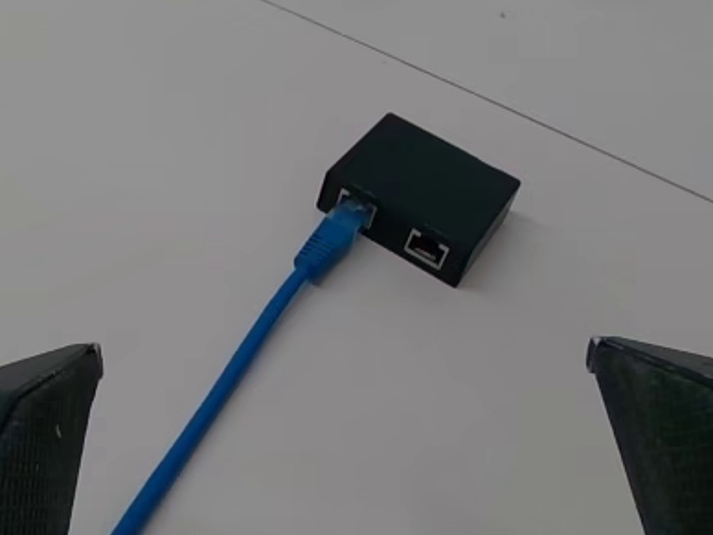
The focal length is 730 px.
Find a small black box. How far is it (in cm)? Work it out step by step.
Location: (440, 203)
Opposite edges: (347, 153), (491, 236)
Apparent span = √((491 - 347)² + (236 - 153)²) = 166 px
True span ≈ 5.5 cm
Distance = focal length · true span / apparent span = 730 · 5.5 / 166 = 24.2 cm
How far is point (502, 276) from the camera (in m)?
0.244
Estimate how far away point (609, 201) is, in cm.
27.8
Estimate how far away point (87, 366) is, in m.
0.098
